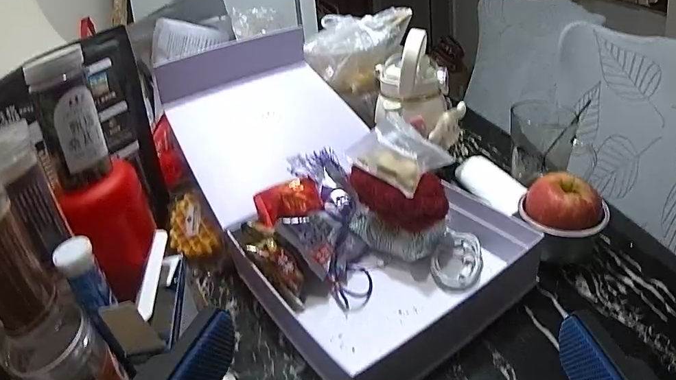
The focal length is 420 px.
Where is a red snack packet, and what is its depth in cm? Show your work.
Pixel: (297, 196)
Endpoints: (257, 211), (318, 191)
Span in the image = √((318 - 257)² + (211 - 191)²) = 64 px
Real span ≈ 6.5 cm
Depth = focal length · real span / span in the image = 420 · 6.5 / 64 = 42.7 cm
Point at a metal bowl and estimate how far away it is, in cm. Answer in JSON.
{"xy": [564, 246], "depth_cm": 38.1}
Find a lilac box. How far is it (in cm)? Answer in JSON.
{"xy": [243, 106], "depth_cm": 50.7}
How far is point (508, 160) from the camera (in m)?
0.612
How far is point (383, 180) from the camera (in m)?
0.392
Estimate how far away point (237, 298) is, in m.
0.393
